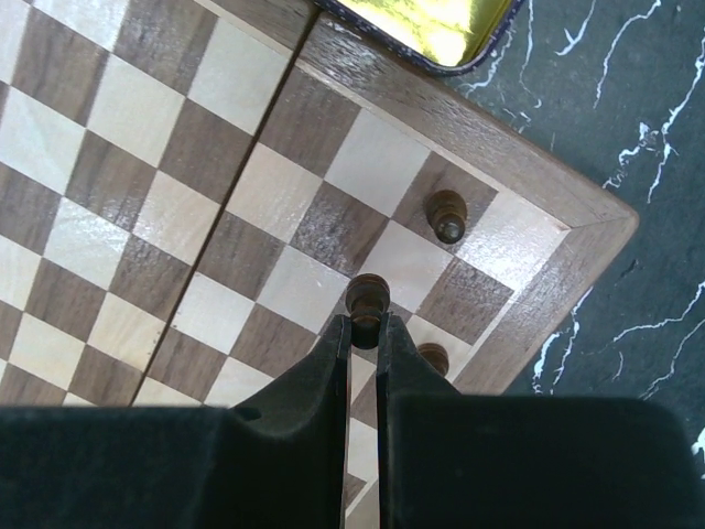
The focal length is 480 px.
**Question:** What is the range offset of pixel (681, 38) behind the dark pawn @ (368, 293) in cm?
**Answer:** around 2.7 cm

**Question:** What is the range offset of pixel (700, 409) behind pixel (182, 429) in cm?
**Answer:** around 19.3 cm

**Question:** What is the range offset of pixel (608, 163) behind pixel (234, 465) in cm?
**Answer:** around 15.1 cm

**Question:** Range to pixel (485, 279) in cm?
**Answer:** around 19.1 cm

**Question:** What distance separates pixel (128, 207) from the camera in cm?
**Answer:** around 19.9 cm

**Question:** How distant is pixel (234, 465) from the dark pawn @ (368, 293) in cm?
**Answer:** around 10.7 cm

